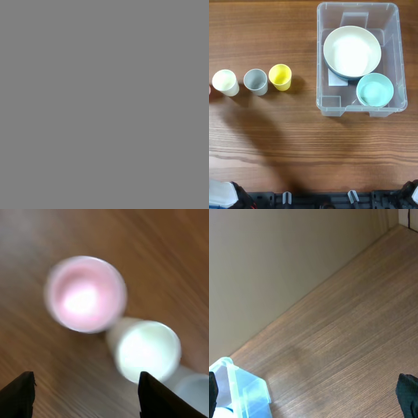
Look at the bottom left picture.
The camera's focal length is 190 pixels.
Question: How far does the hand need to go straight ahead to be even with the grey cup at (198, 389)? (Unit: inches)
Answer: 5.0 inches.

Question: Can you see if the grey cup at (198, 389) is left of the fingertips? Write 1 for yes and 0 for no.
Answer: 0

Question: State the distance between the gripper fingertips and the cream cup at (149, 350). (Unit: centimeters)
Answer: 15.2 centimeters.

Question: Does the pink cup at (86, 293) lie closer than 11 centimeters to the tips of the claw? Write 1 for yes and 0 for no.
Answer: 0

